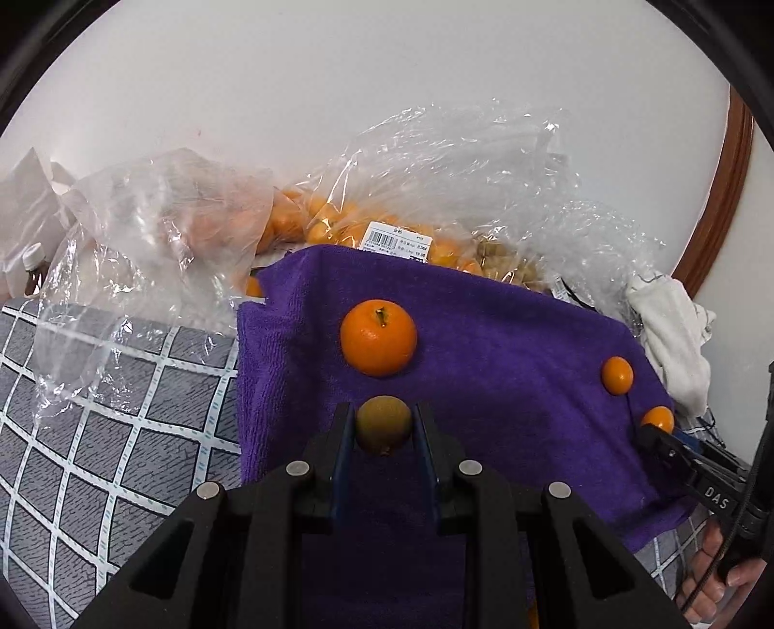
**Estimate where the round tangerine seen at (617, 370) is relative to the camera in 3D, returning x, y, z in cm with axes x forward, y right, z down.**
20.2, 20.7, 3.1

